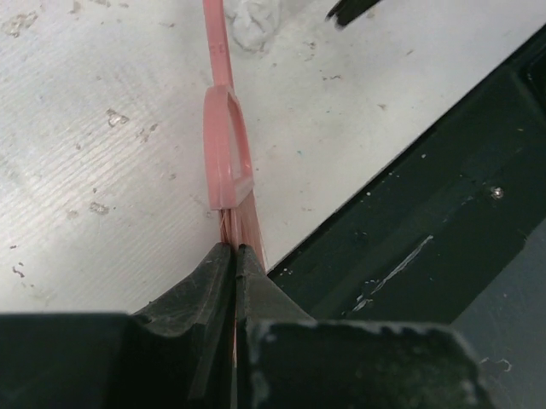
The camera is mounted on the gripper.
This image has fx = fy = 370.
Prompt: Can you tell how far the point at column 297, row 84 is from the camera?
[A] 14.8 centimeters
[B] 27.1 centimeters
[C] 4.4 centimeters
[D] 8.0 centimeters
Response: [B]

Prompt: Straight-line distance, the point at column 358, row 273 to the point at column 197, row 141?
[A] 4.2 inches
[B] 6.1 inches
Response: [B]

